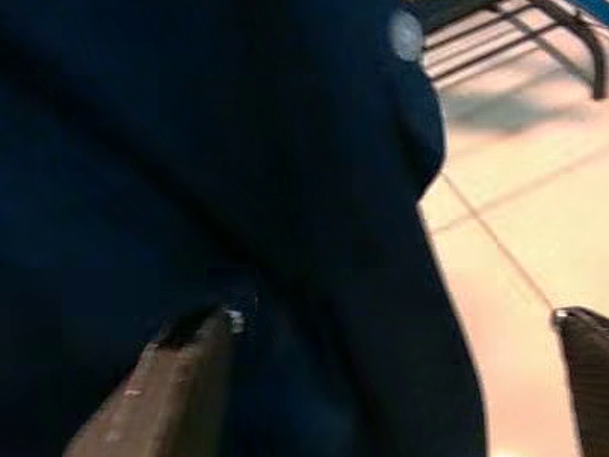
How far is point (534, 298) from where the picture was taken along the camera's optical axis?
3.006 feet

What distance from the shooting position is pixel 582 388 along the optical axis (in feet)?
0.323

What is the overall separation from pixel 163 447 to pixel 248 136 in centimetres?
5.3

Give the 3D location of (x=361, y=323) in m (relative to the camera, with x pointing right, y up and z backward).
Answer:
(0.012, -0.019, -0.124)

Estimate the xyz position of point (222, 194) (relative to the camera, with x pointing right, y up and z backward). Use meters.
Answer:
(-0.014, 0.006, -0.111)

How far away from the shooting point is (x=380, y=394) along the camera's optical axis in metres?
0.134

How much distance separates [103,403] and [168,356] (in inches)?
1.18

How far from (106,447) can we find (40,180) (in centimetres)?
4.5

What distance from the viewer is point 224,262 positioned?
4.73 inches

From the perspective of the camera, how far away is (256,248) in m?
0.119

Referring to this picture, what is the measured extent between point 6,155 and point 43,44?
0.018 m

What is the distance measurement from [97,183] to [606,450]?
8.9cm

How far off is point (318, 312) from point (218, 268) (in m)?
0.022

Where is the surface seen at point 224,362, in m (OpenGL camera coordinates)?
(-0.012, -0.021, -0.097)

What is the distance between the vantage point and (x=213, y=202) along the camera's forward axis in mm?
111

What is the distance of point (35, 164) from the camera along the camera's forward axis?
0.320 ft

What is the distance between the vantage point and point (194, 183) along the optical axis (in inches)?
4.25

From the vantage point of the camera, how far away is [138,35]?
0.305 ft
